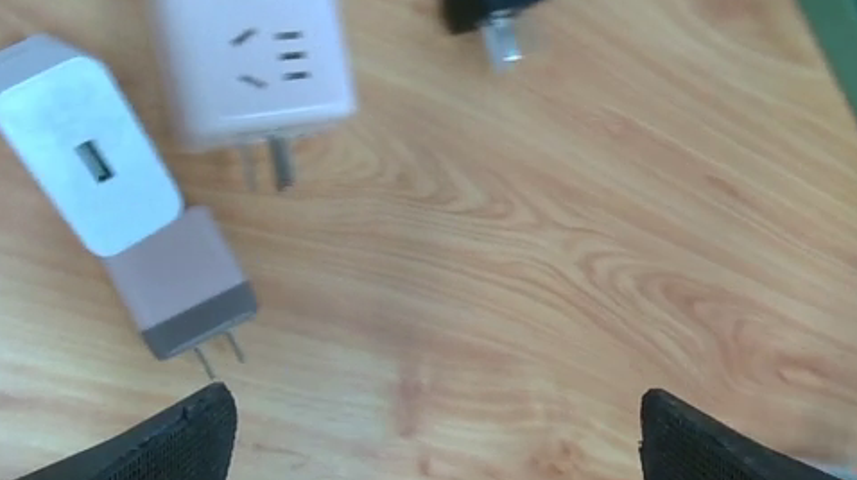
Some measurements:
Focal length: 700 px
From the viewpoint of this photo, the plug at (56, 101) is 18.6 cm away.
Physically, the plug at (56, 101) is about 6.9 cm in length.
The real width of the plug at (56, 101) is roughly 3.2 cm.
